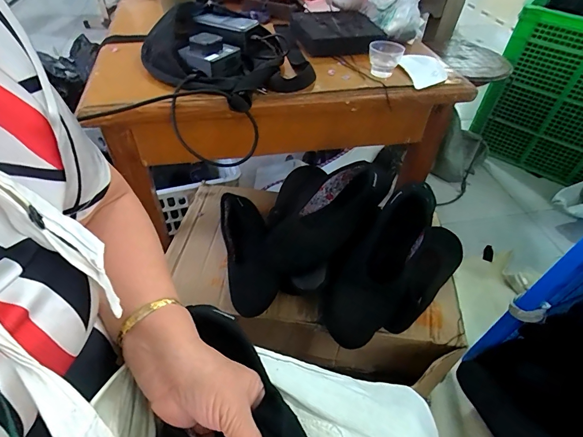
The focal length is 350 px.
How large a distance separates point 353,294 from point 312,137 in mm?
267

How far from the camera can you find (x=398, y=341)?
59.6 centimetres

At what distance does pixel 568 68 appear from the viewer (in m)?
1.083

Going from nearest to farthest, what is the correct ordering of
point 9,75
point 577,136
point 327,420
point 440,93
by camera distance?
point 9,75 < point 327,420 < point 440,93 < point 577,136

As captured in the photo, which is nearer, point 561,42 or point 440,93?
point 440,93

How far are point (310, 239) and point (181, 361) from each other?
0.323 m

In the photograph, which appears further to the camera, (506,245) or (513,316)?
(506,245)

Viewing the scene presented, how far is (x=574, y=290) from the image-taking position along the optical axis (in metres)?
0.628

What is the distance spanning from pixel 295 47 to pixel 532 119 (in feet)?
3.318

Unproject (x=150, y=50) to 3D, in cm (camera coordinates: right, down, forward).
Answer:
(-22.7, -26.9, 56.2)

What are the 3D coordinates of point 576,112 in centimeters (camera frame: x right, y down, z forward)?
(94.9, -35.4, 116.6)

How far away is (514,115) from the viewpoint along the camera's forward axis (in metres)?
1.225

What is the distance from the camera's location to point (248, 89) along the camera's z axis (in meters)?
0.515

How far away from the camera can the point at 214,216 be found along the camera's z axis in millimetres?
774

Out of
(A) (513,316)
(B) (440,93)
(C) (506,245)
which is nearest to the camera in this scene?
(B) (440,93)

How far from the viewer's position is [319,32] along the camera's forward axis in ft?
2.047

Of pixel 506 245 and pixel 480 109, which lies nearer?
pixel 506 245

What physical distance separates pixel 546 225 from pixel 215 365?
1233 mm

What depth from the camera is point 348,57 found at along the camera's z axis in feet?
1.979

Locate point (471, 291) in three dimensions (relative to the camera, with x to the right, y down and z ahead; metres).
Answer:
(0.490, 0.200, 0.952)

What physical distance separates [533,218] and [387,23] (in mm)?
884

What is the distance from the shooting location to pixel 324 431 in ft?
1.074

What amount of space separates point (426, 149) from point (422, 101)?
14.6 centimetres
